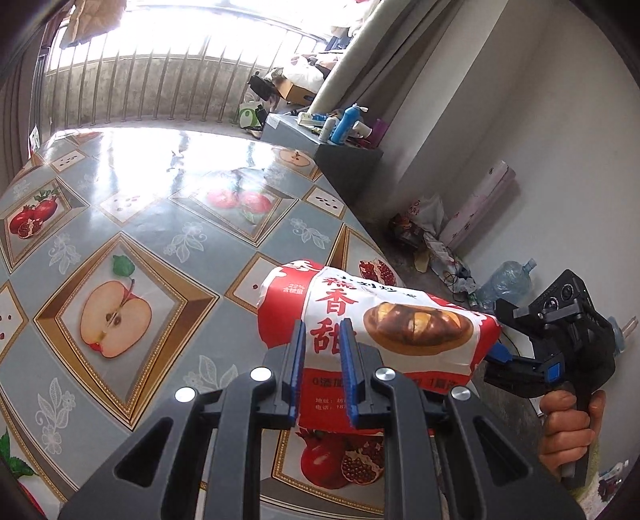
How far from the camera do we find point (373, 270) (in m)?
0.307

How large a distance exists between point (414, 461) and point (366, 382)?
38 millimetres

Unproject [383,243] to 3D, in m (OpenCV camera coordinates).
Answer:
(0.345, -0.145, 1.313)

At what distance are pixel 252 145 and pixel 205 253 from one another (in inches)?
12.09

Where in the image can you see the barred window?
(167, 68)

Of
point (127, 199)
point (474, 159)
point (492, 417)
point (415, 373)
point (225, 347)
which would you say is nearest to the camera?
point (492, 417)

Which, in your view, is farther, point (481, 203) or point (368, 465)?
point (481, 203)

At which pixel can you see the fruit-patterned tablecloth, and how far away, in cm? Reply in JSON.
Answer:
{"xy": [132, 224], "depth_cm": 19.9}

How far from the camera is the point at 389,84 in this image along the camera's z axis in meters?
1.076

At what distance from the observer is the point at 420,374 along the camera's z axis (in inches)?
4.97

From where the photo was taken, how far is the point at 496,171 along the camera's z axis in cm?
108.8

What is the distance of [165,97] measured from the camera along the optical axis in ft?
4.264

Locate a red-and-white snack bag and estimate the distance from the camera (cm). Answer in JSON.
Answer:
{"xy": [400, 316], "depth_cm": 13.7}

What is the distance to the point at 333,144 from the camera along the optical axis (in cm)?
88.9

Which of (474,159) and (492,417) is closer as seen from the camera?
(492,417)

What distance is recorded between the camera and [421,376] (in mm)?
126

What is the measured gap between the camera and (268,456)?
0.127 m

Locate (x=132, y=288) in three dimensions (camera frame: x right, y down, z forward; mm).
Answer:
(-156, 15, 161)

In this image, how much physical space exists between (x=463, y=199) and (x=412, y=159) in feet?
1.975

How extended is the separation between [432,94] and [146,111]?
2054mm

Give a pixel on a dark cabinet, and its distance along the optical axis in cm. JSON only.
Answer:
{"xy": [344, 160], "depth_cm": 102.2}
